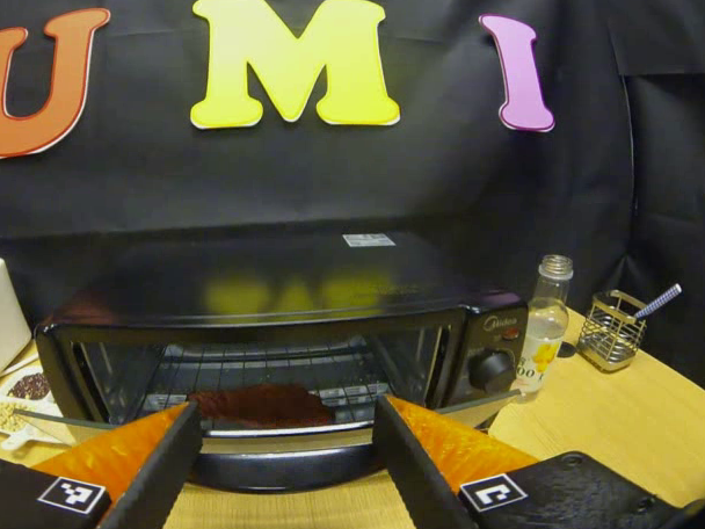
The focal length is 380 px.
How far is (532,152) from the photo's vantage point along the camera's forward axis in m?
0.62

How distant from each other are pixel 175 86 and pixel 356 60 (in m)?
0.28

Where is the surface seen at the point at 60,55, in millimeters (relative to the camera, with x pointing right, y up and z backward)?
(-430, 369, -344)

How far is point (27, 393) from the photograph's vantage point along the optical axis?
268 millimetres

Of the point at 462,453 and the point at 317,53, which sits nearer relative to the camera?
the point at 462,453

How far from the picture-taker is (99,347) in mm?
201

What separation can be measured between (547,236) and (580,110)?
336 mm

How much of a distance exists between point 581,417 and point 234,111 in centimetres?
62.2

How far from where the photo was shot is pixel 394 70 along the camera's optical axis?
515mm

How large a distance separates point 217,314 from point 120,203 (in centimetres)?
37.5

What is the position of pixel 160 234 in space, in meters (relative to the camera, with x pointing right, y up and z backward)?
(-0.267, 0.046, -0.468)

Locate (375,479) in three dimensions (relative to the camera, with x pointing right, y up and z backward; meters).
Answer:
(0.028, -0.208, -0.269)

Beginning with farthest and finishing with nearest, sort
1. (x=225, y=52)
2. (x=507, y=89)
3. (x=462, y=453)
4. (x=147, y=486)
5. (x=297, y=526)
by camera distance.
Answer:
(x=507, y=89) > (x=225, y=52) > (x=297, y=526) > (x=462, y=453) > (x=147, y=486)

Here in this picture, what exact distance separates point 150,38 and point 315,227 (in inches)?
16.72

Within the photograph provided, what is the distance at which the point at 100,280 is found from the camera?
0.778 ft

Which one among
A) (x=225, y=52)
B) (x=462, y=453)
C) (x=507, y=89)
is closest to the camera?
(x=462, y=453)

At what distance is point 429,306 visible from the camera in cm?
20.9

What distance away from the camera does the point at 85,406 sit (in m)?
0.18

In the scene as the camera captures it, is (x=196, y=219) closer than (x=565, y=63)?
Yes

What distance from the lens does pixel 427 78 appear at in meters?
0.53

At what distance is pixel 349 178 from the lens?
0.53 m

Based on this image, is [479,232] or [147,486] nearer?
[147,486]

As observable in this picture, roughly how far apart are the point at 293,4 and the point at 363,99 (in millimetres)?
222
